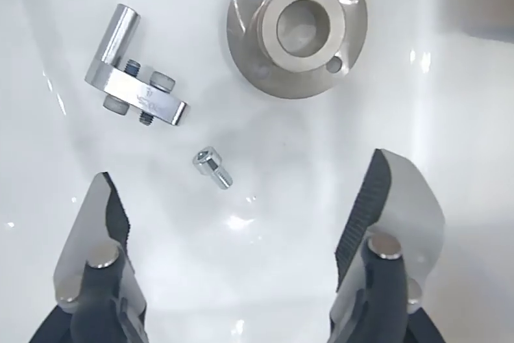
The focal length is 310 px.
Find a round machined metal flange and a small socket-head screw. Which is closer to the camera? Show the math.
Round machined metal flange: pixel (296, 26), depth ≈ 13.4 cm
Small socket-head screw: pixel (213, 168), depth ≈ 16.1 cm
Comparison: 13.4 < 16.1
Closer: round machined metal flange
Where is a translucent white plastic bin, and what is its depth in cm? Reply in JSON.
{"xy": [495, 134], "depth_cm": 15.7}
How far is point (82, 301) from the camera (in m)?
0.073
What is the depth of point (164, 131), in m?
0.155
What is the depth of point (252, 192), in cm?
16.8
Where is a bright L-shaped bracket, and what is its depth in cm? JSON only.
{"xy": [134, 80], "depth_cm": 13.8}
